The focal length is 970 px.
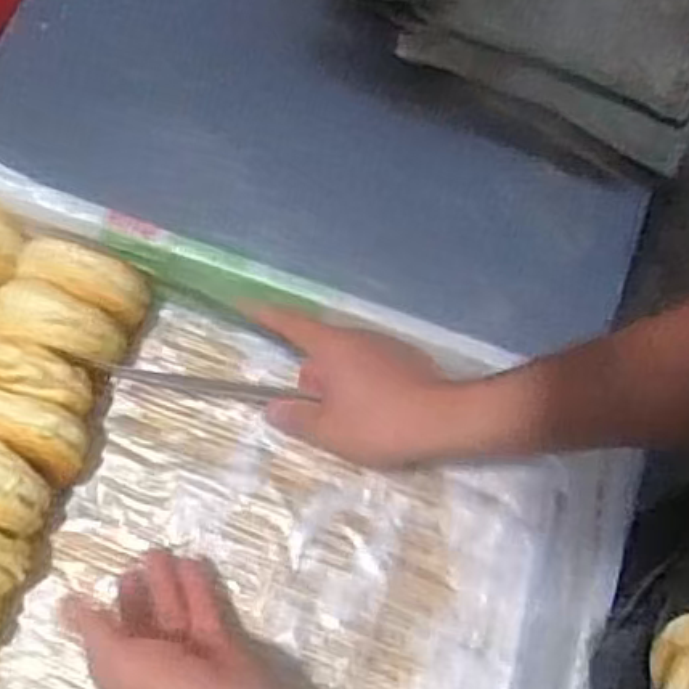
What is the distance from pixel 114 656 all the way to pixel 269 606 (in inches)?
6.87

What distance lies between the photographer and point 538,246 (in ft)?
2.836

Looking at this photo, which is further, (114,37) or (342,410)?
(114,37)

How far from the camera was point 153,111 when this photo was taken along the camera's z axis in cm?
85.6

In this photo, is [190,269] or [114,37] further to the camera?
[114,37]

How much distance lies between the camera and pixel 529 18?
2.706 feet

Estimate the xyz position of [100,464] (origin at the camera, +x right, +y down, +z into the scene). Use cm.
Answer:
(-19.0, 9.3, 74.7)

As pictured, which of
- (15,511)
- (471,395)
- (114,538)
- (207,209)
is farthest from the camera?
(207,209)

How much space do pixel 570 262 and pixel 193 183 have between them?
333 millimetres

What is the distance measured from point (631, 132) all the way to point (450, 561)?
39.9cm

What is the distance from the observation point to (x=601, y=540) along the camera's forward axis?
0.666m

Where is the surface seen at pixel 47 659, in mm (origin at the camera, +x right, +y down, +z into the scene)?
(-216, 229, 702)

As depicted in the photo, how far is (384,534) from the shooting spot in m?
0.749

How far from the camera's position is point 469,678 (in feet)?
2.384

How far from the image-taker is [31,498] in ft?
2.181

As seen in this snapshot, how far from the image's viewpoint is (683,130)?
850mm

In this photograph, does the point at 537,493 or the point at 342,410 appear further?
the point at 537,493

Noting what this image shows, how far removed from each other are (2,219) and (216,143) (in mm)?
225

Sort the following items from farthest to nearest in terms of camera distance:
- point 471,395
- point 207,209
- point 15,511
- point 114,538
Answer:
point 207,209 → point 114,538 → point 15,511 → point 471,395

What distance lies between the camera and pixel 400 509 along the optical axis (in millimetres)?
755

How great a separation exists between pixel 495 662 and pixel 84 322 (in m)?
0.385

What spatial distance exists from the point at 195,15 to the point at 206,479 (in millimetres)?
443

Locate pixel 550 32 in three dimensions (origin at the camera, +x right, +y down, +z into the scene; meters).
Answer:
(0.171, -0.262, 0.826)
